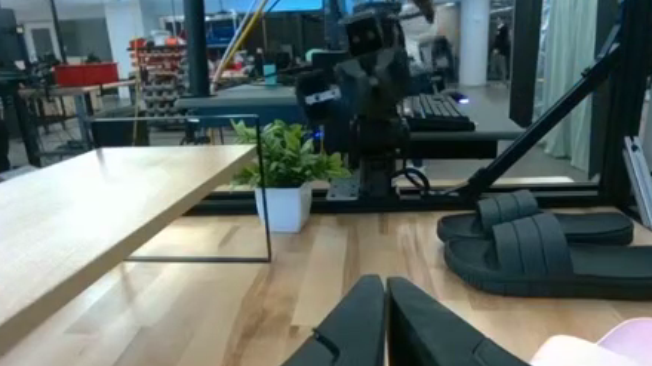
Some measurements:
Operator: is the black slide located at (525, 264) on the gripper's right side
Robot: yes
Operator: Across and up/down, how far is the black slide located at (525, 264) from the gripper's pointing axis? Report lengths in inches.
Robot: right by 7.0 in and down by 6.4 in
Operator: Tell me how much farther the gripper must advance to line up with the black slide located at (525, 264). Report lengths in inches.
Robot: approximately 13.8 in
